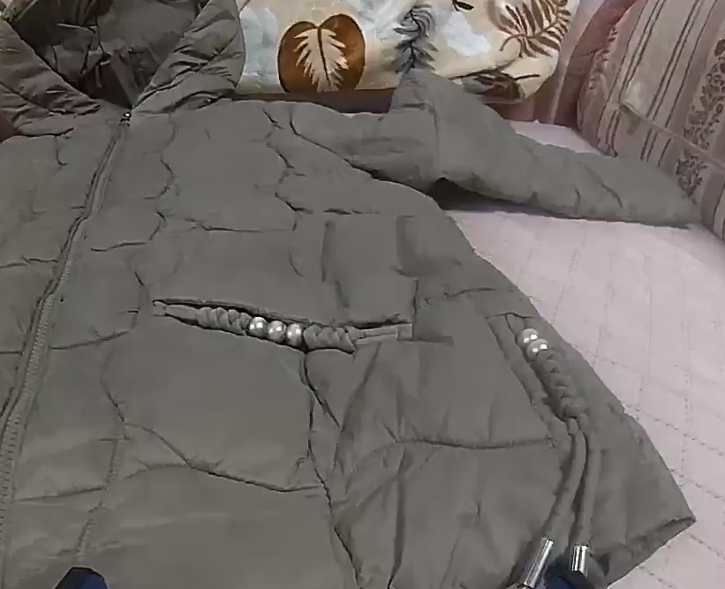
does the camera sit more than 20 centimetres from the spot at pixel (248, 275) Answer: Yep.
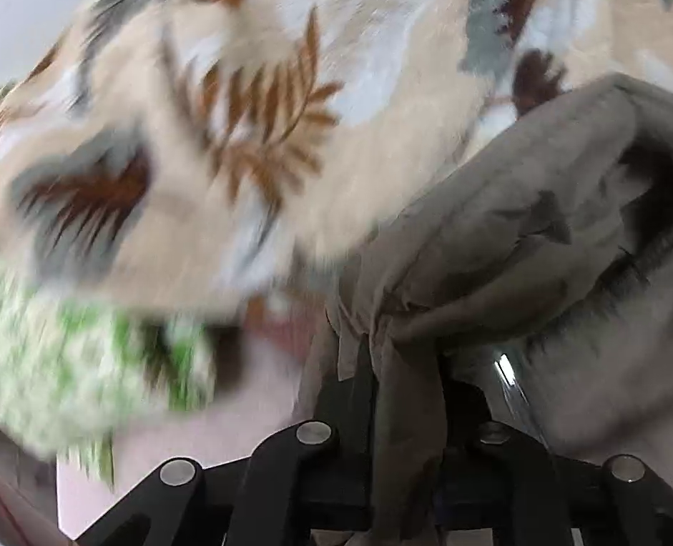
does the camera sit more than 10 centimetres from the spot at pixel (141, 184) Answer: Yep.
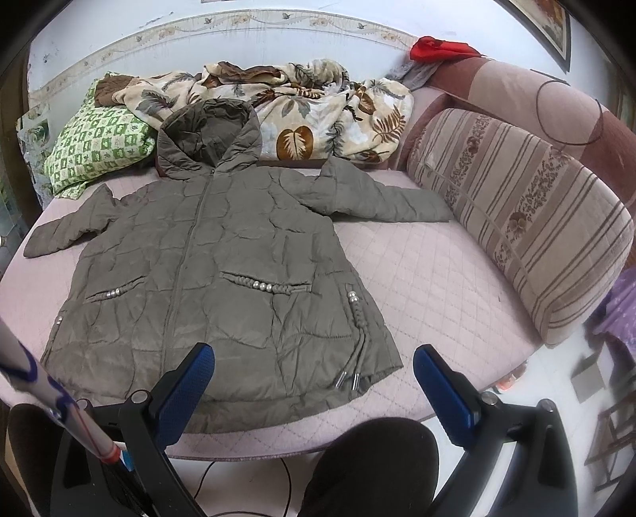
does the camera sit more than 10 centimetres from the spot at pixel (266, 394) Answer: Yep.
